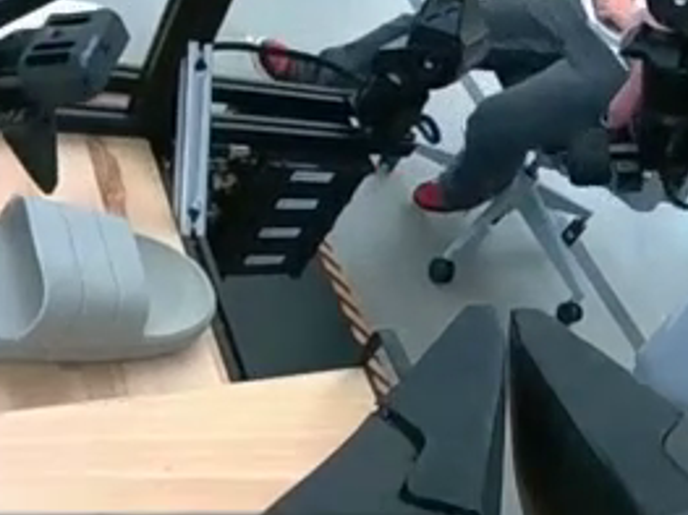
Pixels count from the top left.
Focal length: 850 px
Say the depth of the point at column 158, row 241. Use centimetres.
The point at column 158, row 241 sits about 61.4 centimetres away.
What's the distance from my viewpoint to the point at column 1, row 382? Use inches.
The camera is 21.1 inches from the point at column 1, row 382.
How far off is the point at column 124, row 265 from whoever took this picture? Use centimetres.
Estimated at 55.4 centimetres.
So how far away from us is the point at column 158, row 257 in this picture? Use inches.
It's about 23.9 inches away.
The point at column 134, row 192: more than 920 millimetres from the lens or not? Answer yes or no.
no
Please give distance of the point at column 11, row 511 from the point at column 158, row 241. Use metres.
Close to 0.291 metres.
